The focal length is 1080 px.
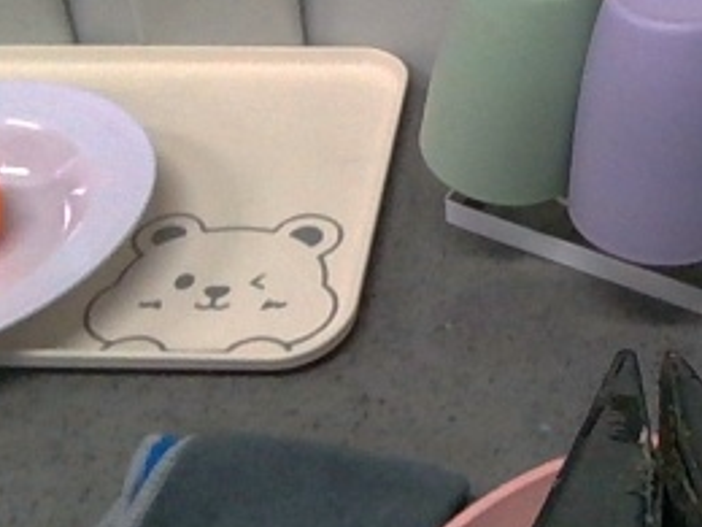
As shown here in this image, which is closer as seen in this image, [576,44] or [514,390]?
[576,44]

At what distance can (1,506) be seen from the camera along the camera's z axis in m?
0.456

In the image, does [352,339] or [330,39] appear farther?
[330,39]

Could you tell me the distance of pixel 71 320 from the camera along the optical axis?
0.533 meters

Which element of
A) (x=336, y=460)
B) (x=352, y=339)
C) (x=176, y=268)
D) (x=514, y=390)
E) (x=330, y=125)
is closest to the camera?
(x=336, y=460)

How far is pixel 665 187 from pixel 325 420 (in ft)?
0.567

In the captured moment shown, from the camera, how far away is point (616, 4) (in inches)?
15.64

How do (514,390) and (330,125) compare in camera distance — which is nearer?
(514,390)

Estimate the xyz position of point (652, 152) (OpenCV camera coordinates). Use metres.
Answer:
(0.118, -0.043, 0.409)

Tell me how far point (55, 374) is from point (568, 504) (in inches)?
17.96

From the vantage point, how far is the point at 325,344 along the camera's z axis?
0.486 meters

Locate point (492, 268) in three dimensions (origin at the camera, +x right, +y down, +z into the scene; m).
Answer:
(0.071, 0.002, 0.534)

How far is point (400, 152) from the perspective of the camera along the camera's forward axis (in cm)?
62.5

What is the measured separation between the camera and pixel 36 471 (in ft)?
1.538

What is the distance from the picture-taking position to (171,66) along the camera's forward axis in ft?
2.303

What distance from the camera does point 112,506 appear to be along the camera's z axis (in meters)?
0.436

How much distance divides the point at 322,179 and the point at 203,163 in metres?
0.071

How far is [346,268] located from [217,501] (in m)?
0.155

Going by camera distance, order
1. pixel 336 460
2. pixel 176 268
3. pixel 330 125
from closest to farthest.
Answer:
pixel 336 460
pixel 176 268
pixel 330 125

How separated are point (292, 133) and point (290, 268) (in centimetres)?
12.3

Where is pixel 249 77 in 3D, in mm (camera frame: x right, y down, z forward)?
(-63, -119, 694)

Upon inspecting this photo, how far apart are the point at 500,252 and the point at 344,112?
159mm

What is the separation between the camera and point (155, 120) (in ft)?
2.172
